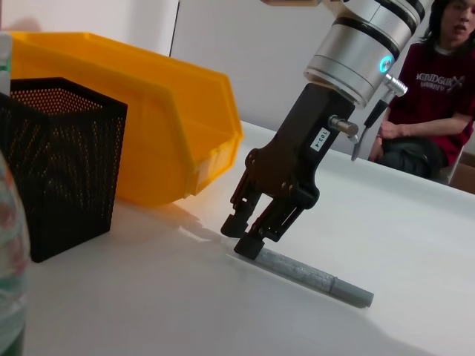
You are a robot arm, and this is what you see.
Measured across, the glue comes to 17mm.
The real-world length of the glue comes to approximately 96mm.
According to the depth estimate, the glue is 370mm from the camera.
